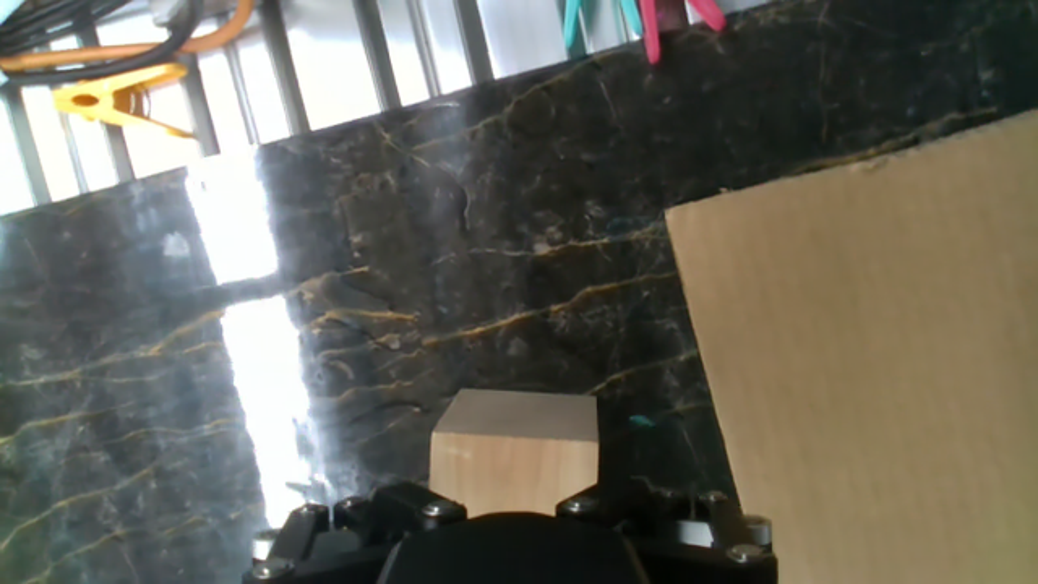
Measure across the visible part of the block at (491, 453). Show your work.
True span: about 5.8 cm
Edges: (430, 453), (597, 453)
Span in the image = 597 - 430 = 167 px
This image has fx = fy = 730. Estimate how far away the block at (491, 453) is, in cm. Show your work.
Depth = focal length * true span / span in the image = 730 * 5.8 / 167 = 25.4 cm
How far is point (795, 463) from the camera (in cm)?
29.6
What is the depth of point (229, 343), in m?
0.320
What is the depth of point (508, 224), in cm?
30.4
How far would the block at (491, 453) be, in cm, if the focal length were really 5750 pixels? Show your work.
Depth = focal length * true span / span in the image = 5750 * 5.8 / 167 = 199.7 cm
